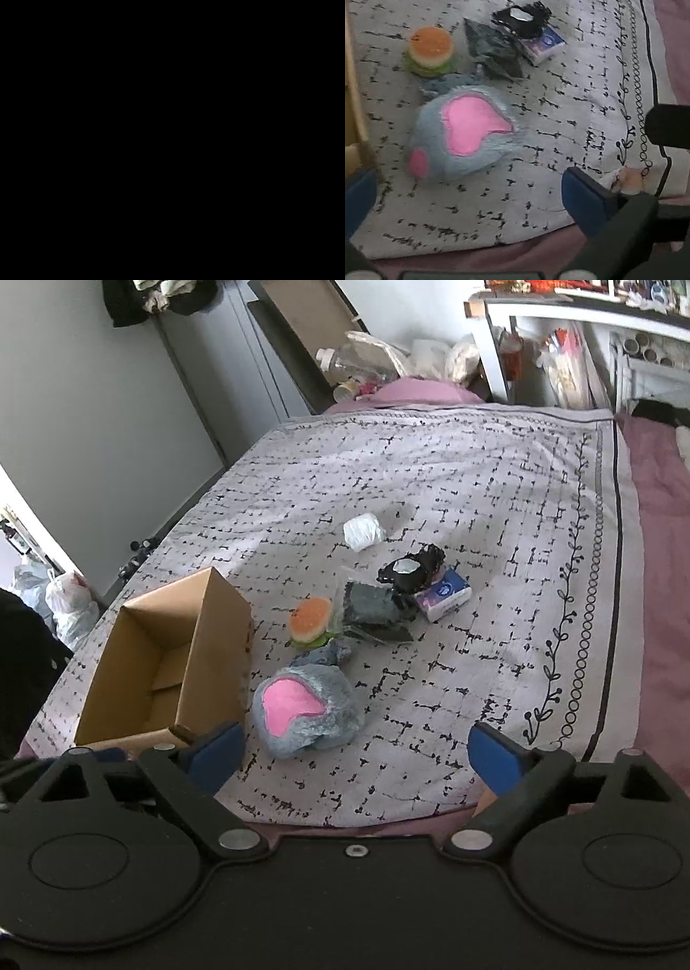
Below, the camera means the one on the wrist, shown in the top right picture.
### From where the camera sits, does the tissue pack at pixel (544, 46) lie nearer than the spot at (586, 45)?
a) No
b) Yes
b) Yes

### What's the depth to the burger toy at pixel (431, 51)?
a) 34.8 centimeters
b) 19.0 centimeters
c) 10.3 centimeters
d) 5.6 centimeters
a) 34.8 centimeters

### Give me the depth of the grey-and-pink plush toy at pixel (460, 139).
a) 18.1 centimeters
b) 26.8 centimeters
b) 26.8 centimeters

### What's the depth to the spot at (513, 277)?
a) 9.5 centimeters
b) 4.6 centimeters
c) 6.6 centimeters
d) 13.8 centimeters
c) 6.6 centimeters

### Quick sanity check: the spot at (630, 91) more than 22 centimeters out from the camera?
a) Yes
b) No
a) Yes

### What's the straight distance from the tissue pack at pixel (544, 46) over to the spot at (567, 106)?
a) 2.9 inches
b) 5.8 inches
a) 2.9 inches

